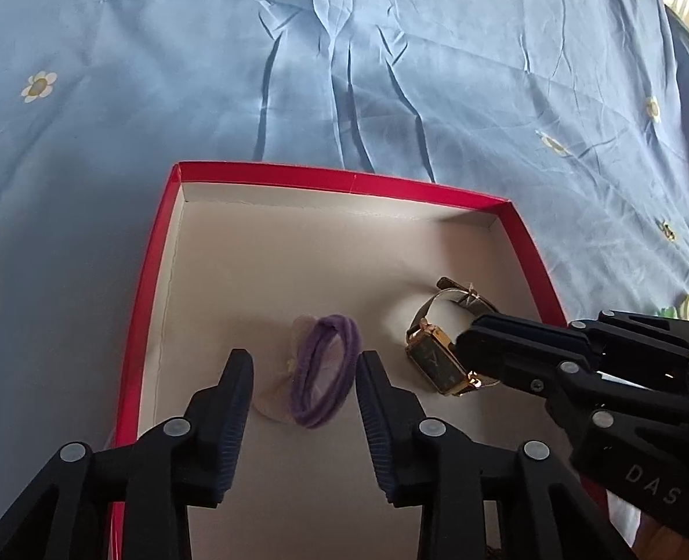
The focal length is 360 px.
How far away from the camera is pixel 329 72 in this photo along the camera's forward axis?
320mm

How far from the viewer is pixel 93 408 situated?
5.05 inches

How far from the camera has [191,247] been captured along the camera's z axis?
6.64 inches

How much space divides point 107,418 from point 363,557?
12.7 cm

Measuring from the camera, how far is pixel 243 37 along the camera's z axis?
0.286m

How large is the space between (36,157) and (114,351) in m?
0.197

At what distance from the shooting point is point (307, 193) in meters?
0.193

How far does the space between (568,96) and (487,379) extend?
17.65 inches

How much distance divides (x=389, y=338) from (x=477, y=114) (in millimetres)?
286

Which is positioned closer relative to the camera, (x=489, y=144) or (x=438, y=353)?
(x=438, y=353)

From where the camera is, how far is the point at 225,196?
0.183 metres

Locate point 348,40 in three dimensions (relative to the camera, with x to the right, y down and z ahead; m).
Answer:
(0.011, -0.251, 0.318)

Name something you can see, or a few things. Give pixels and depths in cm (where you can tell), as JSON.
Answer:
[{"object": "gold watch", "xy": [437, 358], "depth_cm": 15.7}, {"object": "purple hair tie", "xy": [326, 370]}, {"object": "red box", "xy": [332, 176], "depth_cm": 19.0}]

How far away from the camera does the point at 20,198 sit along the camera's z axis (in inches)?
6.83

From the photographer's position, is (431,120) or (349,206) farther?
(431,120)

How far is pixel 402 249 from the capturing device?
0.204 meters

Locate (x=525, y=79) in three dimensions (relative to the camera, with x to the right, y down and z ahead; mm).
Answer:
(245, -256, 372)

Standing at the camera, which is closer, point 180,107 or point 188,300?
point 188,300
